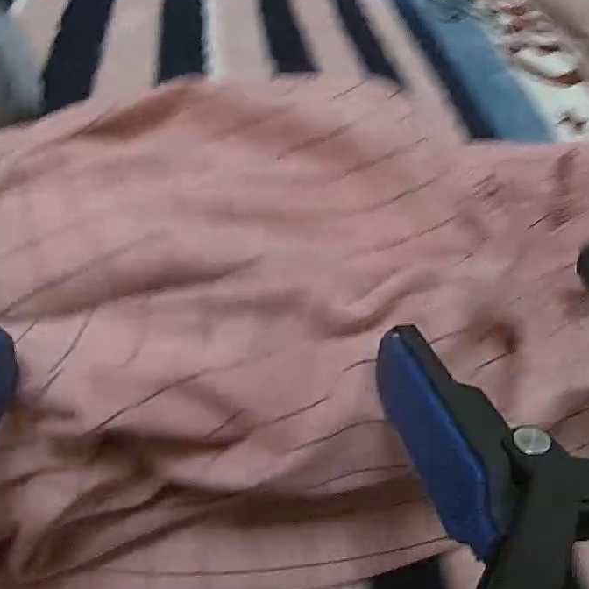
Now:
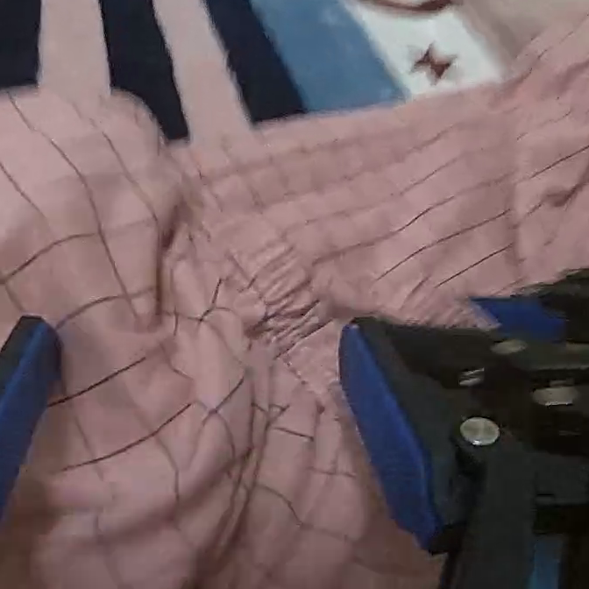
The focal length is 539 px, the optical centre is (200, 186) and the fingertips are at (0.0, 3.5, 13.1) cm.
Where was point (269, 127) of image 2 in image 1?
[481, 144]
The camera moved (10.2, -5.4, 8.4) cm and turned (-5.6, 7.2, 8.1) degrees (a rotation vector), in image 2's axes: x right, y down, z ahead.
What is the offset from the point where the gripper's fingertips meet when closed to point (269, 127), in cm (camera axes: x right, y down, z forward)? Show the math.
Same point in image 1: (481, 144)
Lens distortion: too large to triangulate
Depth by eye ≈ 24.2 cm
Right of the camera = (x − centre x) × depth / focal length = (269 − 200) × 24.2 / 539 = 3.1 cm
Down from the camera = (y − centre y) × depth / focal length = (127 − 186) × 24.2 / 539 = -2.6 cm
From the fingertips = (right, down, depth) − fingertips = (3.1, -2.6, 24.2) − (0.0, 3.5, 13.1) = (3.1, -6.1, 11.1) cm
Would closing now pinch that exact spot? no
